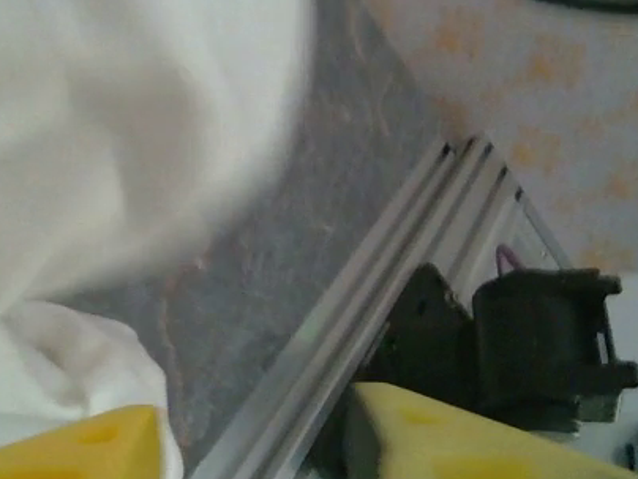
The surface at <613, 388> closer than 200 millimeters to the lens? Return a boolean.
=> false
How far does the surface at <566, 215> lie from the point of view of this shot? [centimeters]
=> 67.6
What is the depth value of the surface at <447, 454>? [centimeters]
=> 7.5
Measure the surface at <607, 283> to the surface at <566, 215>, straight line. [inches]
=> 13.8
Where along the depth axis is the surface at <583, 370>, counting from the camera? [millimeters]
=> 328
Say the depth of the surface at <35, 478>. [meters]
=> 0.071
